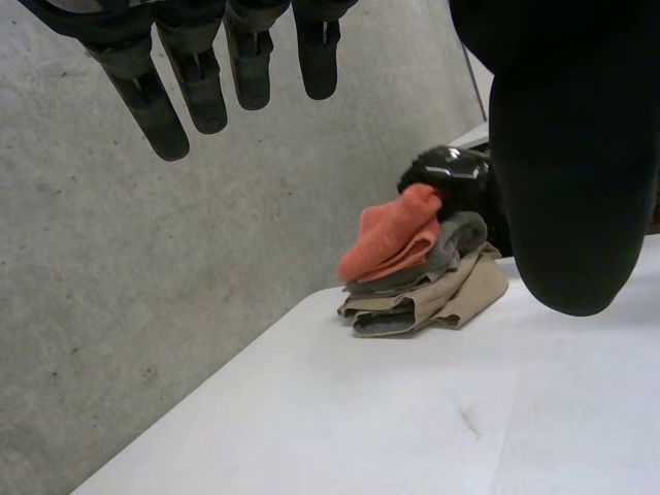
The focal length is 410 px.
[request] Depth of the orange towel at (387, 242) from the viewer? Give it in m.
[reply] about 0.607 m
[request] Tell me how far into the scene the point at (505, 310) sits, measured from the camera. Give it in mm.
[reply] about 551 mm
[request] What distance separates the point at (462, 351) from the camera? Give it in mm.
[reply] about 501 mm
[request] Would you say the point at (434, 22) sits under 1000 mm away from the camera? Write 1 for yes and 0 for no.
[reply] 0
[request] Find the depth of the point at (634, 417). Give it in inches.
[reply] about 12.6 in
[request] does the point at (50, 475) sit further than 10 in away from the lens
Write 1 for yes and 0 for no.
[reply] 1
